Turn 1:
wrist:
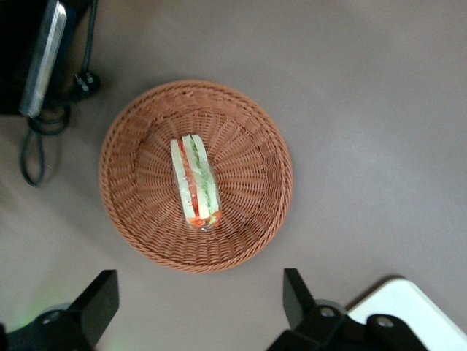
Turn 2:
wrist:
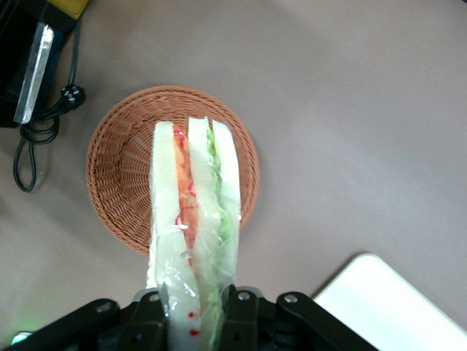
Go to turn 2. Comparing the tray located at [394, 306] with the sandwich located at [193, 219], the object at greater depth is the tray.
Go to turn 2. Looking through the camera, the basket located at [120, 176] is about 52 cm away.
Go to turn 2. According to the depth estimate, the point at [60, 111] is 51 cm from the camera.
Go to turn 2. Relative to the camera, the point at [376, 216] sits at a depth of 51 cm.
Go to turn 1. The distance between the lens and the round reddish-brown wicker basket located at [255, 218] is 46 cm.
